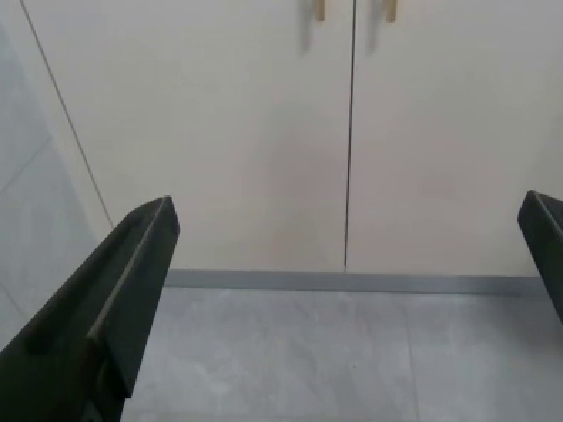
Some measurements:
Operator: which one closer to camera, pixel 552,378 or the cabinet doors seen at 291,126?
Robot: The cabinet doors seen at 291,126.
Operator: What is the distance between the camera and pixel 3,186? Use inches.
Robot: Approximately 23.3 inches.
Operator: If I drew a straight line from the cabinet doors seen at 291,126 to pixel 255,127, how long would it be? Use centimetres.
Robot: Approximately 5.1 centimetres.
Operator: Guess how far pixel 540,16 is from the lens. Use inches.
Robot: Approximately 20.6 inches.
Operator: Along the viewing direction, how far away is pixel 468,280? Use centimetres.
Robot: Approximately 90.2 centimetres.
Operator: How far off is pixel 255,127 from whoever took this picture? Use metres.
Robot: Approximately 0.664 metres.
